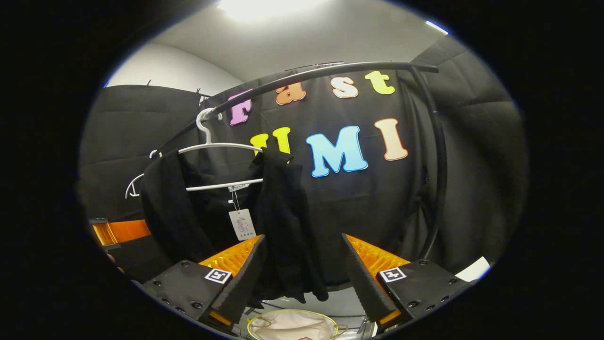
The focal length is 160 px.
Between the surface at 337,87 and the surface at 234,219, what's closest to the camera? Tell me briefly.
That would be the surface at 234,219.
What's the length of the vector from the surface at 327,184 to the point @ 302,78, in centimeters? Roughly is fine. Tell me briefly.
That's roughly 72 centimetres.
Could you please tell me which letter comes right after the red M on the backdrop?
The M is blue; an I follows it.
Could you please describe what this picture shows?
A fisheye view from a gripper with two orange and black fingers shows a dark garment on a hanger at a black rack, with colourful letters on a black cloth backdrop.
